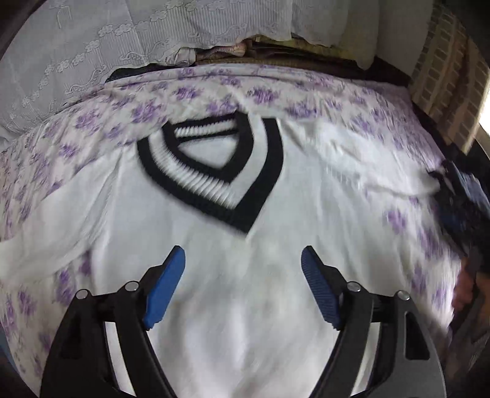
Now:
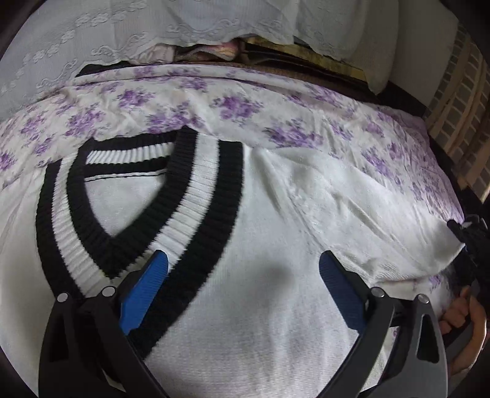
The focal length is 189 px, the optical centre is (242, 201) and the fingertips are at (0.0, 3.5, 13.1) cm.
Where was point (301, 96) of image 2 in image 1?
[304, 84]
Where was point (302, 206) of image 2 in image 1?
[315, 148]
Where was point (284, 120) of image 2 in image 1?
[295, 102]
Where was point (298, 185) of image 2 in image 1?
[310, 137]
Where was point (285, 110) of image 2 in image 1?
[295, 95]
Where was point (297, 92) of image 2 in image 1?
[301, 81]
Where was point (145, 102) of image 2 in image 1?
[199, 96]
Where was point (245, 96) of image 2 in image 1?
[268, 88]
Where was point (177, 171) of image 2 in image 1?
[244, 135]
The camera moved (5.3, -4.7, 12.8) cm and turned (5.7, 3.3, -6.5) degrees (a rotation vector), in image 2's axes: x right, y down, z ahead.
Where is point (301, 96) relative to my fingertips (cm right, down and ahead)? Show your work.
Match in image 1: (304, 84)
Lens distortion: too large to triangulate
Estimated depth: about 25.8 cm
Right of the camera: about 9.5 cm
Down from the camera: about -16.8 cm
Offset = (right, down, depth) - fingertips = (9.5, -16.8, 25.8) - (0.0, 3.5, 13.1) = (9.5, -20.3, 12.7) cm
Would closing now pinch that exact spot? no
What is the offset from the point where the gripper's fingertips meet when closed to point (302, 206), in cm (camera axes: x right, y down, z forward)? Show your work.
Match in image 1: (315, 148)
Lens distortion: too large to triangulate
Estimated depth: about 15.3 cm
Right of the camera = (x - centre x) * depth / focal length = (302 - 242) * 15.3 / 189 = 4.9 cm
Down from the camera = (y - centre y) * depth / focal length = (206 - 201) * 15.3 / 189 = 0.4 cm
Offset = (right, down, depth) - fingertips = (4.9, 0.4, 15.3) - (0.0, 3.5, 13.1) = (4.9, -3.1, 2.2) cm
Would closing now pinch that exact spot? no
